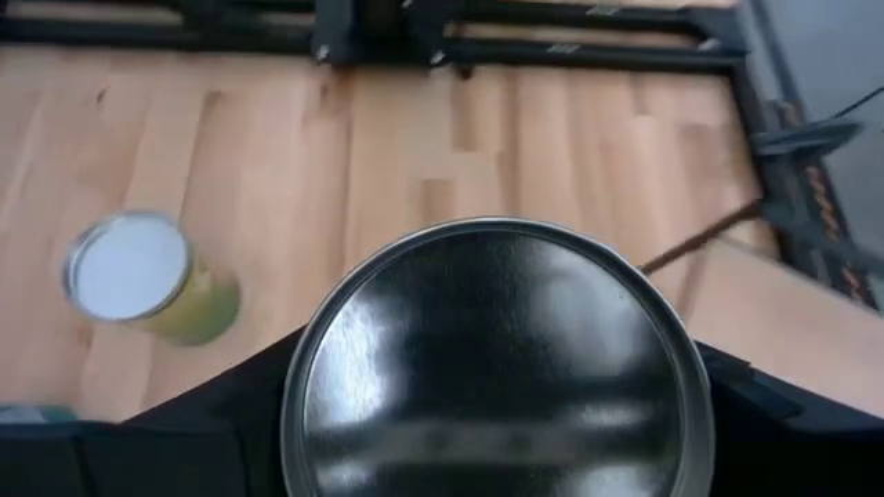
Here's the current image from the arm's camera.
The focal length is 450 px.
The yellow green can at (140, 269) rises 9.7 cm from the tabletop.
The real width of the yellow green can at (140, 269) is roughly 6.5 cm.
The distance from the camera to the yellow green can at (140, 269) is 25.6 cm.
